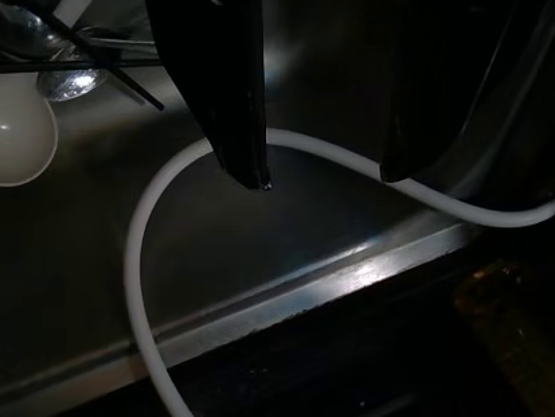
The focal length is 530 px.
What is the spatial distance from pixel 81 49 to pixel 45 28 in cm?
2.6

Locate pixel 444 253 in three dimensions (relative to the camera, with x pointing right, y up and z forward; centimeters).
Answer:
(12.2, -3.3, 38.7)

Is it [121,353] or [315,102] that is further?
[315,102]

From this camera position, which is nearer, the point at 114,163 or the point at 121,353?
the point at 121,353

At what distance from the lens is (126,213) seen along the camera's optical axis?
1.264ft

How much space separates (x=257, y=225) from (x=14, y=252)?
0.170 metres

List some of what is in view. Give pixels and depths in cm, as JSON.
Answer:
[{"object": "white hose", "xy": [140, 324], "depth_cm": 32.9}, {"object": "white spoon", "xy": [0, 132], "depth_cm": 37.5}]

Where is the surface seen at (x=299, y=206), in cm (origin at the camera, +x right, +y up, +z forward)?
(1.6, 0.1, 38.7)

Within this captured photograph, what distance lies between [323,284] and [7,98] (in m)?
0.252

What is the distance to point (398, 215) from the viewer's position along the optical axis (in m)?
0.377

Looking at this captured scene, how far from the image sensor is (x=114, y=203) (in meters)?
0.390

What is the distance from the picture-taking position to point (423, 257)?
0.382m

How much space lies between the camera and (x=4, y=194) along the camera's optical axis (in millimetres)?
393

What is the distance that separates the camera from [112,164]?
16.04 inches

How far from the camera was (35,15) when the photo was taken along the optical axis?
34.9cm

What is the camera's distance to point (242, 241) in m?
0.374

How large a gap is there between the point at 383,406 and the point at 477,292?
0.117 meters
